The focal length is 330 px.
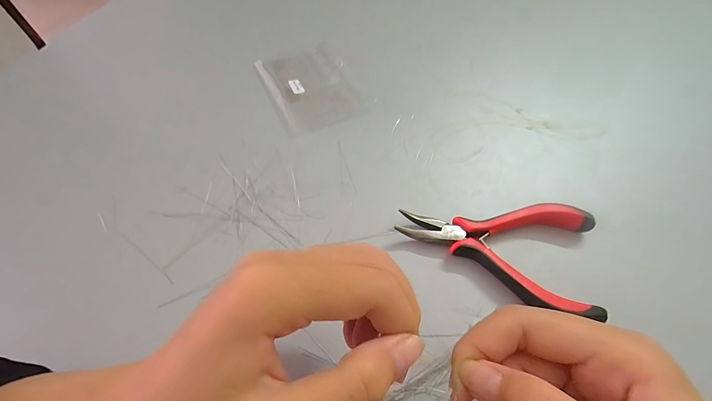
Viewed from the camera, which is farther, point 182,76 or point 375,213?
point 182,76

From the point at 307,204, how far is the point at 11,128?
321 millimetres

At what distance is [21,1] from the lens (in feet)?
6.05

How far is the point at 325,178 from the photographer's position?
241 mm

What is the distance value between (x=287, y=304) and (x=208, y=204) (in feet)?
0.50

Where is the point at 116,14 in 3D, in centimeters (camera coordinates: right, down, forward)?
(-27.8, -21.6, 38.2)

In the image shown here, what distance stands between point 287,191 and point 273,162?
0.03 metres

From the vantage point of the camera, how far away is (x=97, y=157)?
42.9 centimetres

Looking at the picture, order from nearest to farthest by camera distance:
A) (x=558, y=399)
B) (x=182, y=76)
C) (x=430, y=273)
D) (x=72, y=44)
(x=558, y=399) → (x=430, y=273) → (x=72, y=44) → (x=182, y=76)

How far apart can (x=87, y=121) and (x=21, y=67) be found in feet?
0.30

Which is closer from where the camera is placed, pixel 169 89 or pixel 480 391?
pixel 480 391

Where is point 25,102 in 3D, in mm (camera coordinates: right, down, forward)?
(-328, -97, 327)

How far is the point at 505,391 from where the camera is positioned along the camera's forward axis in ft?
0.36

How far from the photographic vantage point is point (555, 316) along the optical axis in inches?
4.81

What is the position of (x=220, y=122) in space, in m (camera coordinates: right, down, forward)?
(-0.227, -0.131, 0.555)

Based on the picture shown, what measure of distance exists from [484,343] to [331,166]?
0.16 metres

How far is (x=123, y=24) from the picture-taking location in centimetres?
38.8

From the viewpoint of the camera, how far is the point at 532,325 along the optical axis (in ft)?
0.41

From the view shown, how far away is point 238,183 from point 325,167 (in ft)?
0.21

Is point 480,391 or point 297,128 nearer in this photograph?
point 480,391

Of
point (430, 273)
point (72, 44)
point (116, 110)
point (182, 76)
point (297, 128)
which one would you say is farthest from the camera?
point (182, 76)

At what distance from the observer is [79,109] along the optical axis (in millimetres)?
387

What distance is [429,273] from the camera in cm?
20.3
